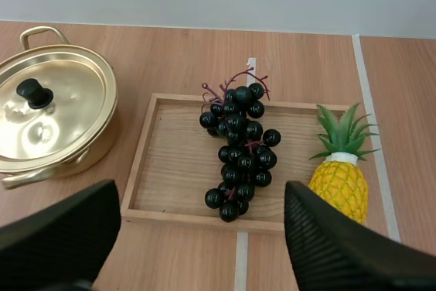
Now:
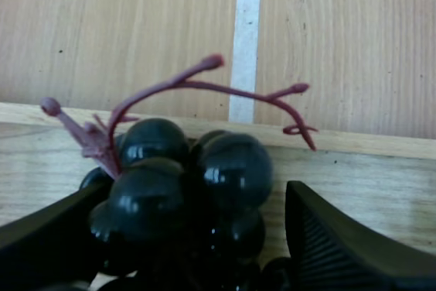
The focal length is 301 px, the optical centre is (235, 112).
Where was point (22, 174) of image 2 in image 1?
[174, 119]
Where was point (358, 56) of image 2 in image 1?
[290, 87]
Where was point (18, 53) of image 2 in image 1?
[171, 86]
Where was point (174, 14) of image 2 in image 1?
[226, 75]
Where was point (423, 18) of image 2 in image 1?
[313, 76]
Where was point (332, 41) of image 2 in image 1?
[281, 83]
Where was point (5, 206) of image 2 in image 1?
[167, 129]
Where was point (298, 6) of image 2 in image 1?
[269, 73]
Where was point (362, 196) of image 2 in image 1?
[293, 126]
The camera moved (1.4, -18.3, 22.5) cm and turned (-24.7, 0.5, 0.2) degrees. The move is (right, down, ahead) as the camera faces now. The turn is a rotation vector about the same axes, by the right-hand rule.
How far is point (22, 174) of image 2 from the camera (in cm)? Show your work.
In image 1: (174, 119)
Lens distortion: small
Corrected for the turn = (174, 119) rotated by (24.7, -0.5, -0.2) degrees = (165, -18)
Parallax in y = -18 - 174 = -192 px
Pixels from centre = -18 - 112 = -130 px
Depth = (focal length * move down - pixels from centre * move ahead) / parallax = (301 * (-18.3) - (-130) * 22.5) / (-192) = (-5508.3 - (-2925)) / (-192) = -2583.3 / (-192) = 13.5 cm
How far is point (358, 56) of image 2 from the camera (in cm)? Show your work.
In image 1: (290, 87)
Lens distortion: small
Corrected for the turn = (290, 87) rotated by (24.7, -0.5, -0.2) degrees = (295, -58)
Parallax in y = -58 - 56 = -114 px
Pixels from centre = -58 - 112 = -170 px
Depth = (focal length * move down - pixels from centre * move ahead) / parallax = (301 * (-18.3) - (-170) * 22.5) / (-114) = (-5508.3 - (-3825)) / (-114) = -1683.3 / (-114) = 14.8 cm
